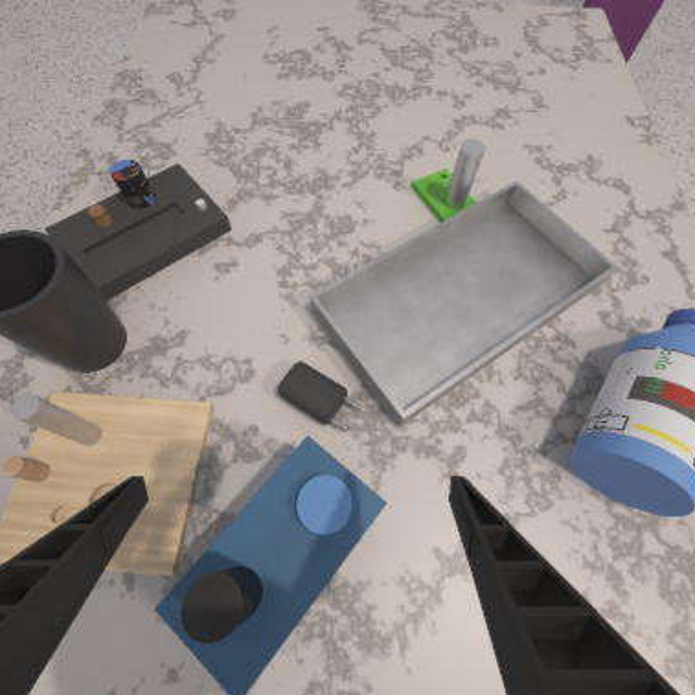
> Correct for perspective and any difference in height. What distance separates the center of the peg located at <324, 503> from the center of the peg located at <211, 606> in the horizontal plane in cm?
6 cm
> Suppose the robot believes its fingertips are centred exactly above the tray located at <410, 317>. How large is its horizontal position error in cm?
22 cm
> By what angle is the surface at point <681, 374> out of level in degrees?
17°
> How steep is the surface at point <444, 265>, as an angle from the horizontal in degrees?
0°
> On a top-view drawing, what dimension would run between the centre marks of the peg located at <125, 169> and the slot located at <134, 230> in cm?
4 cm
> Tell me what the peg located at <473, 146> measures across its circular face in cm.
2 cm
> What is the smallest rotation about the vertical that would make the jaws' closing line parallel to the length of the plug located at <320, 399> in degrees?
33°
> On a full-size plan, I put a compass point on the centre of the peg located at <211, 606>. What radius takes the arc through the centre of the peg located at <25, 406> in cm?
16 cm
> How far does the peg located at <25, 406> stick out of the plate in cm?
7 cm
